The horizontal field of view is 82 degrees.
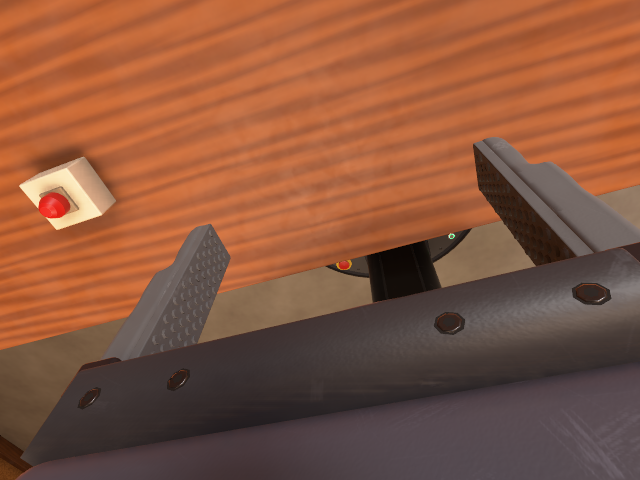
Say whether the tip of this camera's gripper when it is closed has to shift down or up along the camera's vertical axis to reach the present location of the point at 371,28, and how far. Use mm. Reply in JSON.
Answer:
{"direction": "up", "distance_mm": 179}

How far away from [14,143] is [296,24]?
0.34 meters

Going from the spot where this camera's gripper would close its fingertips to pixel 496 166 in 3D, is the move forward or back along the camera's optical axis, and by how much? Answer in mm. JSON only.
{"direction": "back", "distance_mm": 36}

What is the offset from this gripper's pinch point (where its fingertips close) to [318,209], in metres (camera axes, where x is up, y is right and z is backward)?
(0.022, -0.010, -0.287)

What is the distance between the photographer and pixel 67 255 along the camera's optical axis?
492mm

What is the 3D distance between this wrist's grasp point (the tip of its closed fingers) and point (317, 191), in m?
0.28

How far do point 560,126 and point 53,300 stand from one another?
685mm

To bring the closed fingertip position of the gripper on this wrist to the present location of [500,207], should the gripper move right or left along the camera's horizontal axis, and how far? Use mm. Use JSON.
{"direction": "right", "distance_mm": 52}

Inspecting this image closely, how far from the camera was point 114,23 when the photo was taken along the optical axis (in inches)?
13.45

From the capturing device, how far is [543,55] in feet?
1.13

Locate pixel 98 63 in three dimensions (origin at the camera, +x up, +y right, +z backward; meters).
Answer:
(0.172, -0.216, -0.361)

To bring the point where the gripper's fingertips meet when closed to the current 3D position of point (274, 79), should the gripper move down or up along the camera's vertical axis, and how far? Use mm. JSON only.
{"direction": "up", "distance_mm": 144}

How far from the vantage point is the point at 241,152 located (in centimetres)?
40.6

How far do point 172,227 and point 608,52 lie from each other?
0.49 m

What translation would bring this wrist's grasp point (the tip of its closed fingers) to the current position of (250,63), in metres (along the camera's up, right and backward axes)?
(0.156, -0.075, -0.201)

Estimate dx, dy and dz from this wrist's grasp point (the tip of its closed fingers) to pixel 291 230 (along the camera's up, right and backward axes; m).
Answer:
(-0.002, -0.043, -0.304)

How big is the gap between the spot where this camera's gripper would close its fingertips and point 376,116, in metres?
0.26

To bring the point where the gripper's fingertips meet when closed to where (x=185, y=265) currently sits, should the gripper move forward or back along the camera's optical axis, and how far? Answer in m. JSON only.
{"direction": "back", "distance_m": 0.019}

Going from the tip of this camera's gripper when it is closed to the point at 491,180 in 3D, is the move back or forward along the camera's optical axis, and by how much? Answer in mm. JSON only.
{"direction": "back", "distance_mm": 29}

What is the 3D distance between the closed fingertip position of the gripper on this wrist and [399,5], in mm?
266
